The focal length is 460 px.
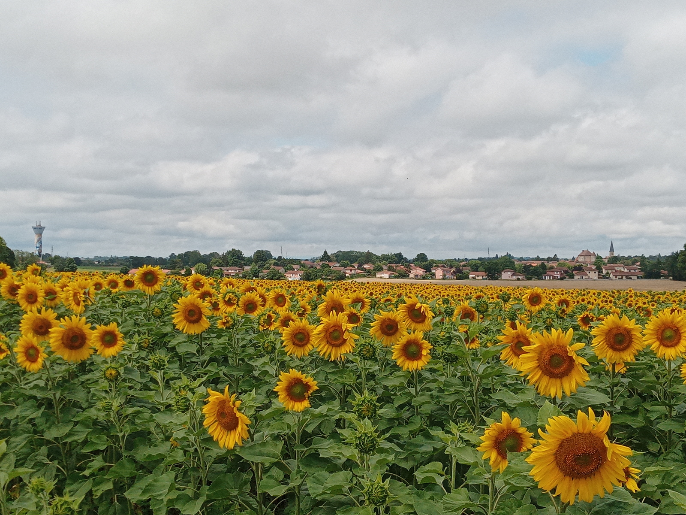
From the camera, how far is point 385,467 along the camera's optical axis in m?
3.11

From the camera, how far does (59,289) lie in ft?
25.3

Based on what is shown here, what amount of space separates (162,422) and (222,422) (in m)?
0.75

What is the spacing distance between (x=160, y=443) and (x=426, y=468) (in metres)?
2.41

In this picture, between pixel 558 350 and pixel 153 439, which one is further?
pixel 153 439

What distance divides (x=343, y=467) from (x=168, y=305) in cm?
394

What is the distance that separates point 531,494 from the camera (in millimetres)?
2977

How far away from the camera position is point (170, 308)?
657 cm

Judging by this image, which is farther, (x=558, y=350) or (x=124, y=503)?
(x=124, y=503)

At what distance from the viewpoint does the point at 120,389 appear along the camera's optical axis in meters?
5.00

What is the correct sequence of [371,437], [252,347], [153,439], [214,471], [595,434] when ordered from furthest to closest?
1. [252,347]
2. [153,439]
3. [214,471]
4. [371,437]
5. [595,434]

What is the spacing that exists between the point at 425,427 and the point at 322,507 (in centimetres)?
130

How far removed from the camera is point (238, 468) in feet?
13.7

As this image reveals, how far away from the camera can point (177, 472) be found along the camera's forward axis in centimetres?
404

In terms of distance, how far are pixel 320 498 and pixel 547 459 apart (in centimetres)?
163

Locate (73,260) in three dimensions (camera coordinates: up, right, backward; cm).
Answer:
(-31, -2610, -4441)

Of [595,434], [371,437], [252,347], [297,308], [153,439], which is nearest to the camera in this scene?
[595,434]

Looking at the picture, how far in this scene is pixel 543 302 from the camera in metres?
9.16

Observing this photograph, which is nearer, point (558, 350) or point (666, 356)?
point (558, 350)

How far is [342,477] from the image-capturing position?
123 inches

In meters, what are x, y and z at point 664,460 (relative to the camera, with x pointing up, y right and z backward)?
(-1.64, 2.60, -3.71)

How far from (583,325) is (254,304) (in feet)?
17.5

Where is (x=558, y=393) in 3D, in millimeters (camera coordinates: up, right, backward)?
(-998, 1576, -3361)
